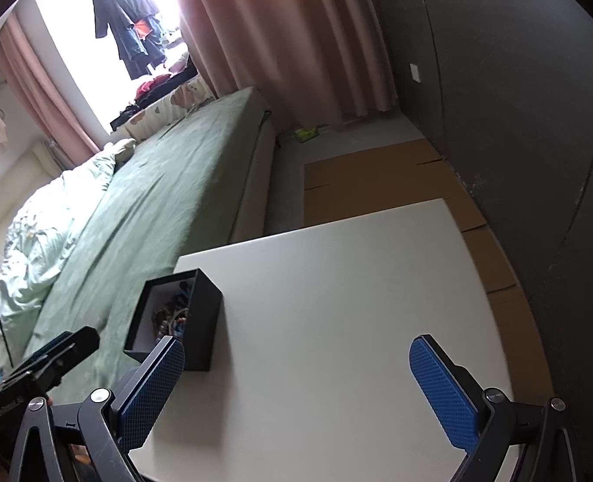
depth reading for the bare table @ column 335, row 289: 29.9 centimeters
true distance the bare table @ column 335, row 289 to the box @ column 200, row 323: 16.2 centimeters
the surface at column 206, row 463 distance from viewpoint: 19.3 centimeters
